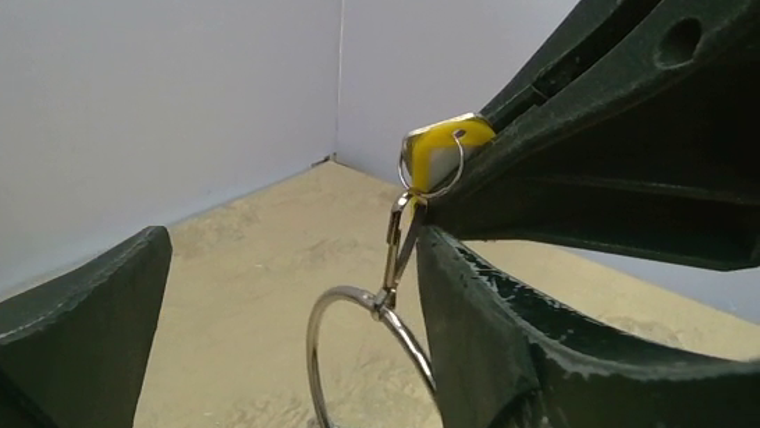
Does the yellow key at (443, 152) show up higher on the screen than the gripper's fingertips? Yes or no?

Yes.

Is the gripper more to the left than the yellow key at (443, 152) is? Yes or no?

Yes.

